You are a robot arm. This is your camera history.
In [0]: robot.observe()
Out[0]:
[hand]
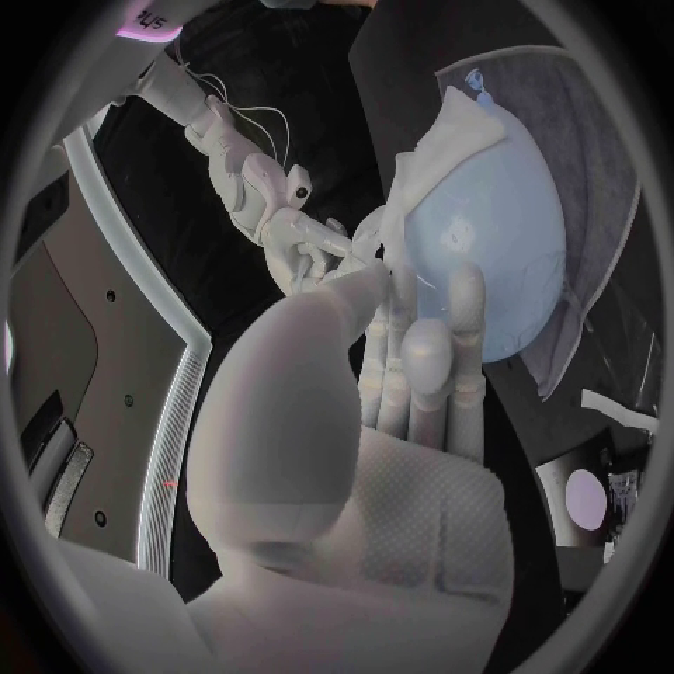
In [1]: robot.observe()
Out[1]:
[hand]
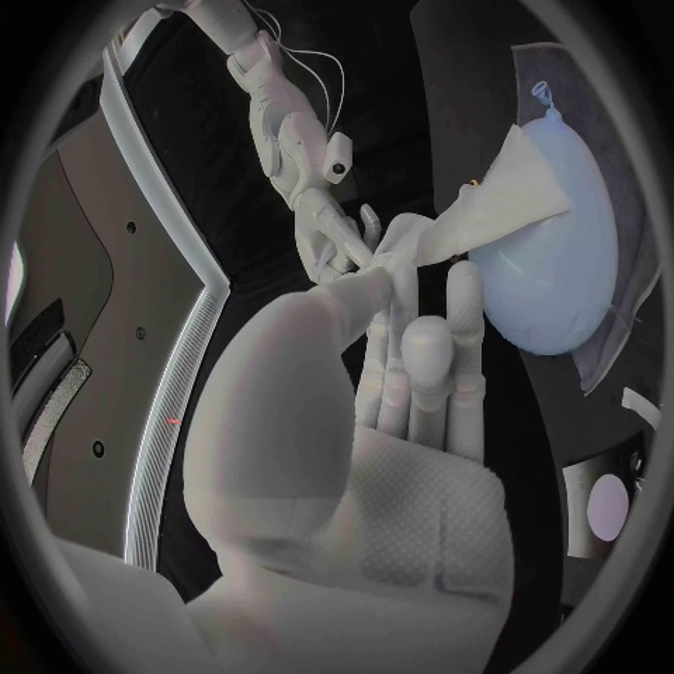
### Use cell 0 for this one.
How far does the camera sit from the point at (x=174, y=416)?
Estimated at 106 centimetres.

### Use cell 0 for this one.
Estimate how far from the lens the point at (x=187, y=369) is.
125 centimetres from the camera.

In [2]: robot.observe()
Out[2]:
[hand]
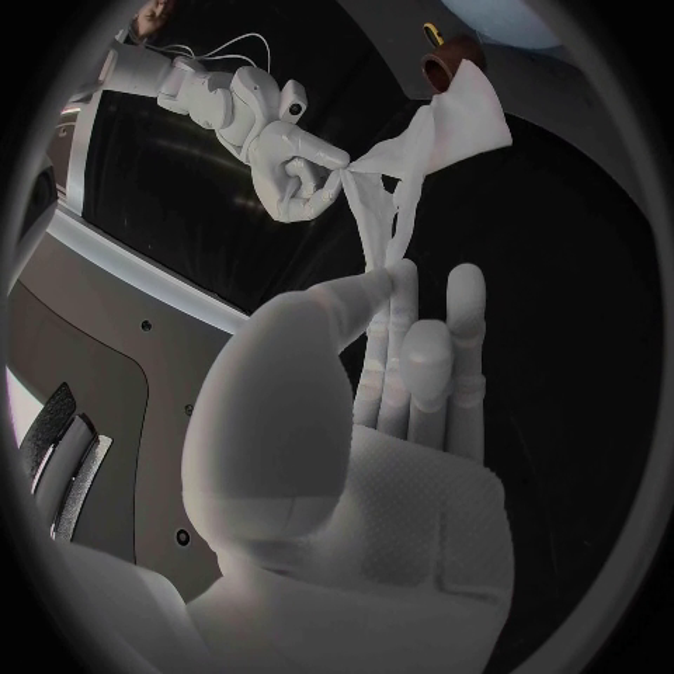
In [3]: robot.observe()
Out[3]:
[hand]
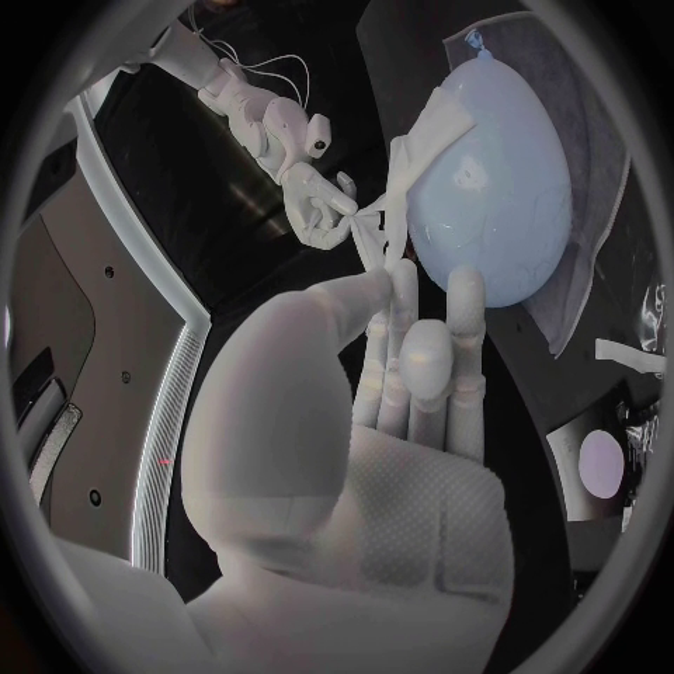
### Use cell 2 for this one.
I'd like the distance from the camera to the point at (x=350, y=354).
Its depth is about 77 centimetres.

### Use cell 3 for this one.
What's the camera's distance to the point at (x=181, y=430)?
Depth: 103 centimetres.

